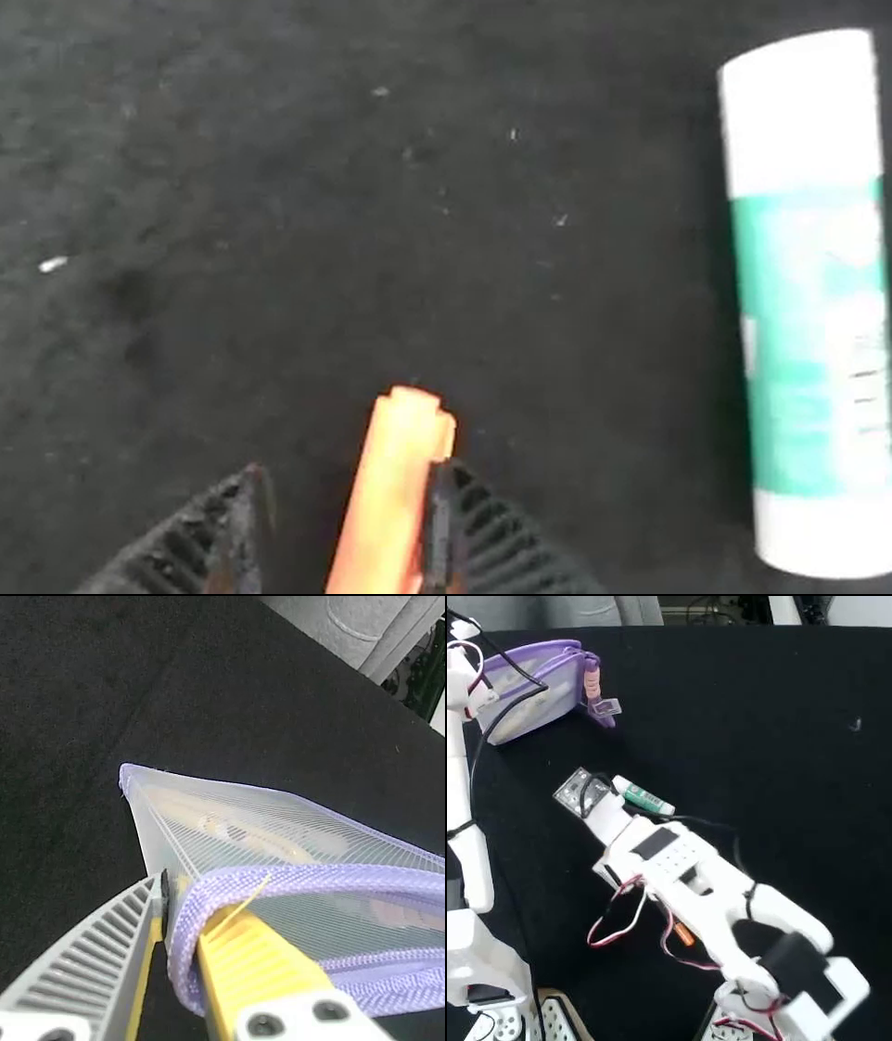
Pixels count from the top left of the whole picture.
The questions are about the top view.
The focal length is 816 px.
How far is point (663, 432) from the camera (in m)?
0.147
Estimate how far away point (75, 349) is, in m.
0.140
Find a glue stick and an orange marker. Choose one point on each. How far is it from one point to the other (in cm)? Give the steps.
Glue stick: pixel (810, 300), depth: about 12.6 cm
Orange marker: pixel (376, 526), depth: about 13.4 cm
Gap in the image plane: about 7.5 cm
Depth gap = 13.4 - 12.6 = 0.8 cm
Distance = sqrt(gap in the image plane^2 + depth gap^2) = sqrt(7.5^2 + 0.8^2) = 7.5 cm
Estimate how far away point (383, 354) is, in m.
0.144
